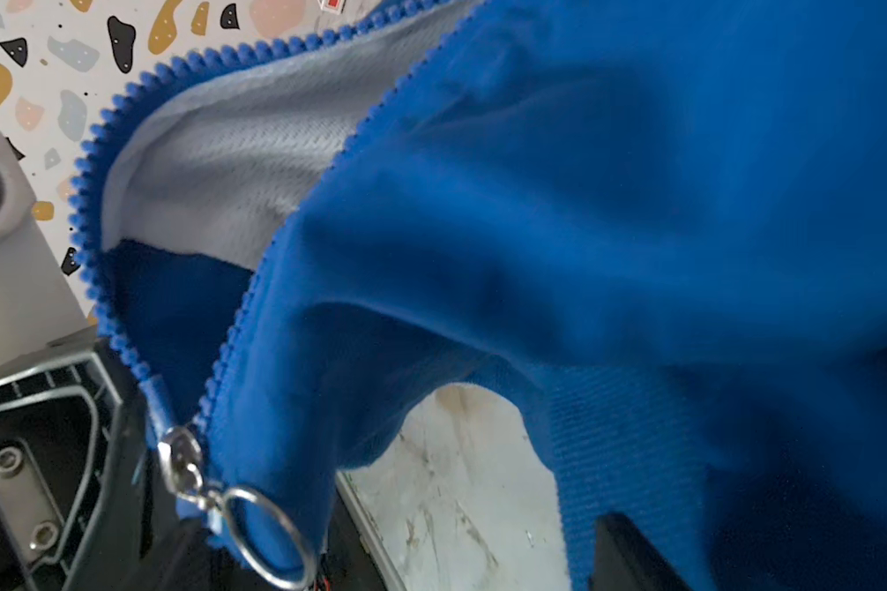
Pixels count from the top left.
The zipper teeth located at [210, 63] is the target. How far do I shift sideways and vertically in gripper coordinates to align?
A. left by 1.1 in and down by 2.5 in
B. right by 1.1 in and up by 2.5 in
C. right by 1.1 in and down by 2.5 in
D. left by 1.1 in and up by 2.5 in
D.
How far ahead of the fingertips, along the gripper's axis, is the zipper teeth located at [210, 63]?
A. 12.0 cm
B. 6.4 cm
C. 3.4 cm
C.
